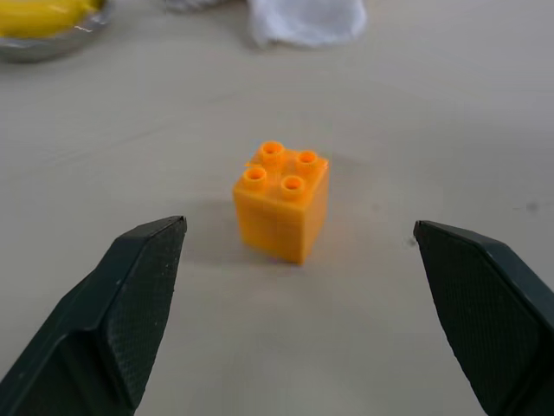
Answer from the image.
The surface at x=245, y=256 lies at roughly 0.166 m from the camera.
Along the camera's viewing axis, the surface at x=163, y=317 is 0.081 m out.
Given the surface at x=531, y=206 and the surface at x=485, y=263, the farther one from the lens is the surface at x=531, y=206.
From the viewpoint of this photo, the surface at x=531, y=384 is 0.060 m away.
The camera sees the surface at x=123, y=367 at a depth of 0.062 m.
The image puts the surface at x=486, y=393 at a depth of 0.068 m.
